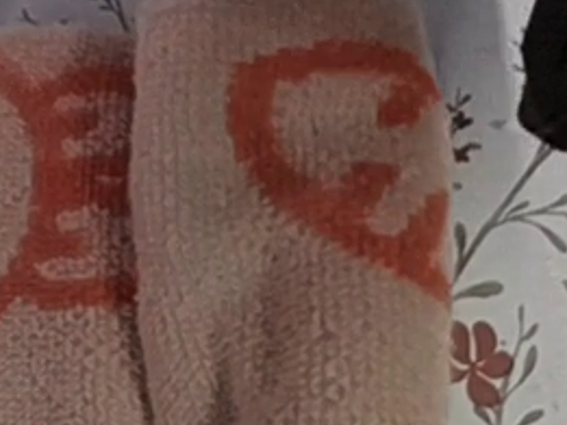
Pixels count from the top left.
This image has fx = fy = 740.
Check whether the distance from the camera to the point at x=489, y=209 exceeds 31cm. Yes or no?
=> No.
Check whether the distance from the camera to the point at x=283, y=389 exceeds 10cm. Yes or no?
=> No.
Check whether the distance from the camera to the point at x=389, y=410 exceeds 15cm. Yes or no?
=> No.
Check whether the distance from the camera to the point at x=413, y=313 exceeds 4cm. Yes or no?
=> Yes.
